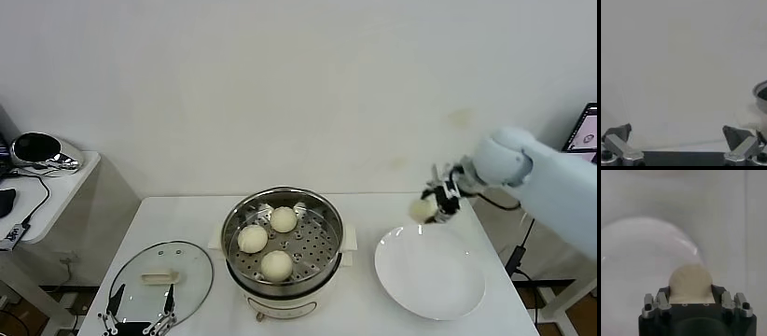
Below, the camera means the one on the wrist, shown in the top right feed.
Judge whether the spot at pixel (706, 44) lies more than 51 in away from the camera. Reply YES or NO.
NO.

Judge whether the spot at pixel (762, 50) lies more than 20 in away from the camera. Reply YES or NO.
YES.

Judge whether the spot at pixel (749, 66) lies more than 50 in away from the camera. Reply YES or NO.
NO.

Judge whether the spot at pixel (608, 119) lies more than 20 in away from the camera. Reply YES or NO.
YES.

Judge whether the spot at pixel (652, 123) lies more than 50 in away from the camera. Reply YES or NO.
NO.

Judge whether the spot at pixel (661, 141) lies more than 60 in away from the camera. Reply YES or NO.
NO.

